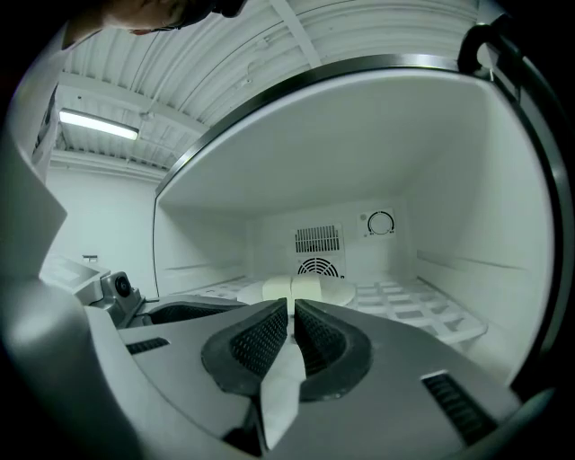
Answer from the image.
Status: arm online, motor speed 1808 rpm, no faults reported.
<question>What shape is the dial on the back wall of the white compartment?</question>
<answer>Round</answer>
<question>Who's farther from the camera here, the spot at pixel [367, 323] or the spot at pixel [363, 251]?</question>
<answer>The spot at pixel [363, 251]</answer>
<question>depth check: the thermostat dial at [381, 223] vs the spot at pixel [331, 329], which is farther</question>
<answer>The thermostat dial at [381, 223]</answer>
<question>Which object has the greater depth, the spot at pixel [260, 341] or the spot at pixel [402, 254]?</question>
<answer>The spot at pixel [402, 254]</answer>
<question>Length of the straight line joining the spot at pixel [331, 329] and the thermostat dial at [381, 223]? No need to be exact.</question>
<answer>216 mm</answer>
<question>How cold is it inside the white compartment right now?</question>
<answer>I can't tell the temperature from a photo.</answer>
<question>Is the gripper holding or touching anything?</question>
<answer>The dark gripper fingers seem to be at a pale, whitish object, but I can't tell for sure whether they are gripping it.</answer>
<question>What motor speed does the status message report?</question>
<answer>1808 rpm</answer>
